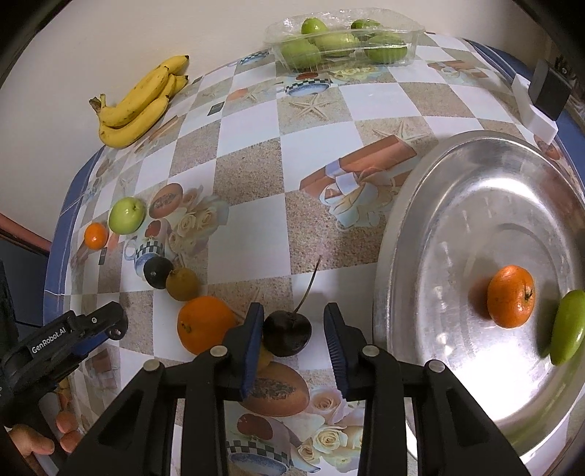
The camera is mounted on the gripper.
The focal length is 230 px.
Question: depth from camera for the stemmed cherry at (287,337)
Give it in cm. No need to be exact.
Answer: ~12 centimeters.

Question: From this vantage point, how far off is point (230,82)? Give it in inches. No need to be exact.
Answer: ~10 inches.

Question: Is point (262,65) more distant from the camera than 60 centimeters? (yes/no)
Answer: No.

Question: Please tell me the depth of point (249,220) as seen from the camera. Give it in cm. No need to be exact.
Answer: ~17 centimeters.

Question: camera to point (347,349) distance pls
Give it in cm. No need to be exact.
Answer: ~8 centimeters.

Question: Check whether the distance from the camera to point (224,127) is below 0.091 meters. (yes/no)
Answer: No.

